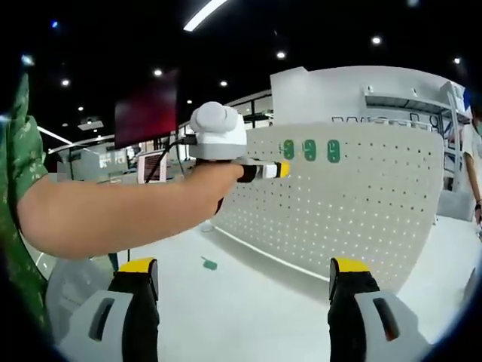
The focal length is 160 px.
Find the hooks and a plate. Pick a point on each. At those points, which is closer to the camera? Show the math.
Hooks: pixel (309, 149), depth ≈ 30.3 cm
Plate: pixel (354, 211), depth ≈ 25.6 cm
Compare the depths: 25.6 < 30.3
Closer: plate
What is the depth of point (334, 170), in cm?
27.5
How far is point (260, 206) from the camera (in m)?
0.442
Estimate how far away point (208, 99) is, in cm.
416.3
